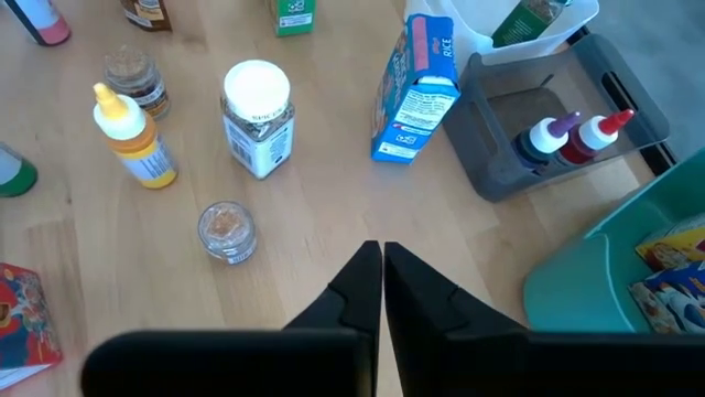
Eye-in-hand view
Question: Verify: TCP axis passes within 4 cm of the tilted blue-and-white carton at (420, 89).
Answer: No

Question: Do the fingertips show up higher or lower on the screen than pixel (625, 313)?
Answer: Higher

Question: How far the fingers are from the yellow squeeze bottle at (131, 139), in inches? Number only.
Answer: 8.5

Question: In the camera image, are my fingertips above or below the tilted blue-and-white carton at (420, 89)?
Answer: Below

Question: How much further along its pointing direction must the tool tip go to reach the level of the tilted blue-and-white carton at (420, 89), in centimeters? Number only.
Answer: 17.7

